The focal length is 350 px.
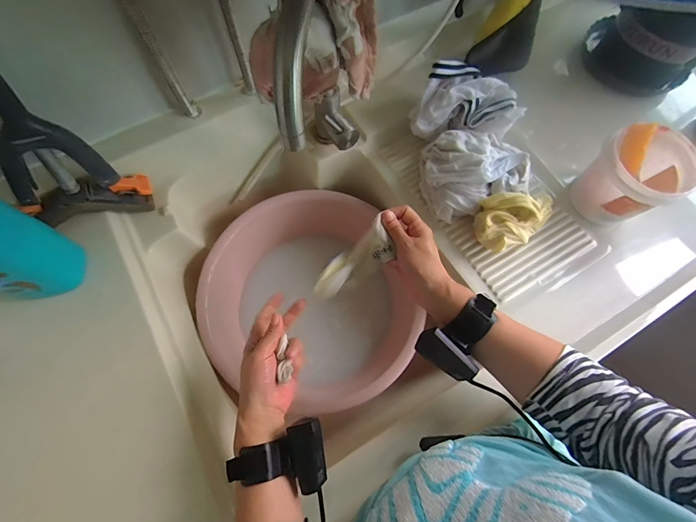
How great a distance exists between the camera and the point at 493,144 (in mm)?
538

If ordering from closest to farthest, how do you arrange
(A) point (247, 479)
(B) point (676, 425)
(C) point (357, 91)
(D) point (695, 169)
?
(B) point (676, 425)
(A) point (247, 479)
(C) point (357, 91)
(D) point (695, 169)

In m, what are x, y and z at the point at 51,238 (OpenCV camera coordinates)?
(-0.376, -0.028, 0.442)

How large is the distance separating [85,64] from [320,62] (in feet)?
1.073

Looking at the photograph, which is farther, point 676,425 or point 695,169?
point 695,169

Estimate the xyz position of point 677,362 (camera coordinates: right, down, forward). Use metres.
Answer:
(0.973, 0.298, 1.023)

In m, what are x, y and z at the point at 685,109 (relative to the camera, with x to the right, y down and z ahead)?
(0.776, -0.349, 0.799)

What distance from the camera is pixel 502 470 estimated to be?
0.315 m

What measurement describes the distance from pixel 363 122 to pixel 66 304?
20.48 inches

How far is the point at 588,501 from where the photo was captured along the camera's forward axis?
23.8 centimetres

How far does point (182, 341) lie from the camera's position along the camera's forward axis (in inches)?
19.42

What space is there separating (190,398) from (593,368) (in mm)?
466

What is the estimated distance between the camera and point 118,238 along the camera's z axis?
0.513 meters

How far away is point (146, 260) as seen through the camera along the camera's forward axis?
1.710ft

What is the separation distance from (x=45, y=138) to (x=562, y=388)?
643 millimetres

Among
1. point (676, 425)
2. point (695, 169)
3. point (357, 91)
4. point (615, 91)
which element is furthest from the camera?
point (615, 91)

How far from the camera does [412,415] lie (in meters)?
0.454

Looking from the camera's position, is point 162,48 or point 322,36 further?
point 162,48

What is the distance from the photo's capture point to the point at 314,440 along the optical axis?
37.4 cm

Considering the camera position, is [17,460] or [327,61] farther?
[17,460]

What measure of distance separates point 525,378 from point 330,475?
0.842 feet

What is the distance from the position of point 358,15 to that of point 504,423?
48.4 centimetres

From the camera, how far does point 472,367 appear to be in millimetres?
391
